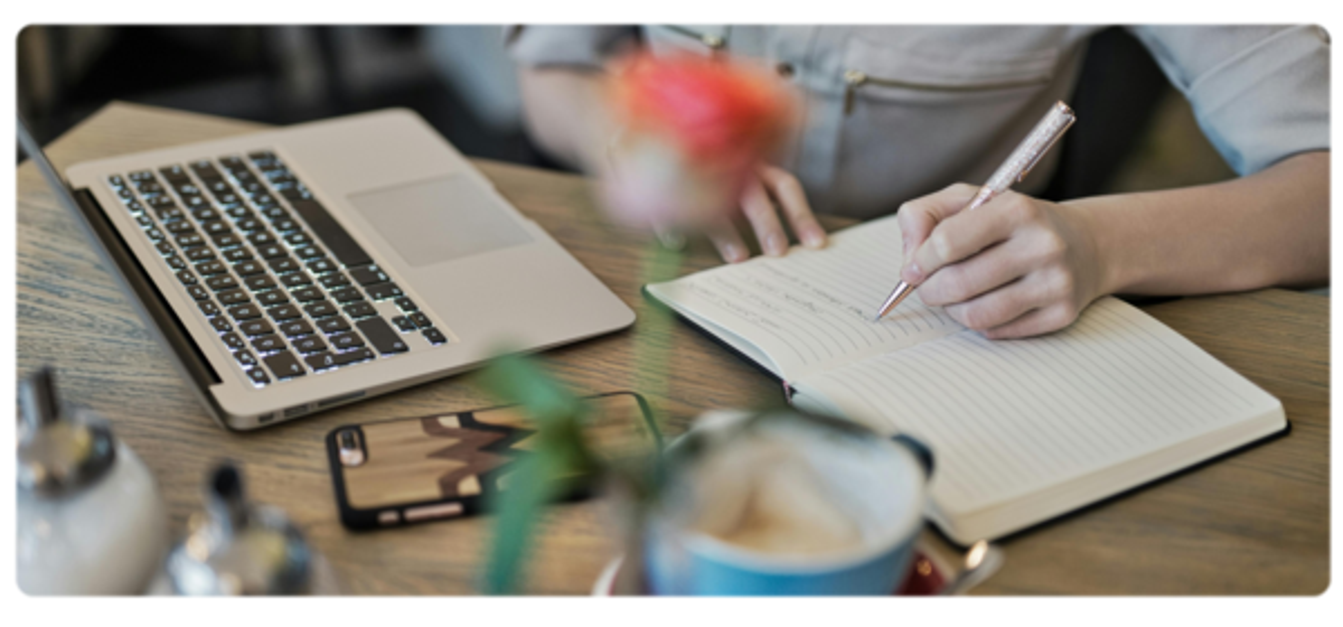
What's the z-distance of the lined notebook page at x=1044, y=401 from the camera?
Maybe 0.657 m.
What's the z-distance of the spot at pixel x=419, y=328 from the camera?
Maybe 0.706 m.
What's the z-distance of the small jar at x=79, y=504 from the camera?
Maybe 0.514 m.
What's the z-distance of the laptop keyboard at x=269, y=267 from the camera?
Maybe 0.749 m.
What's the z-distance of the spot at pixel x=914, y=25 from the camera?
Maybe 1.002 m.
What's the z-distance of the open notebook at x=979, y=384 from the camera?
Maybe 0.667 m.
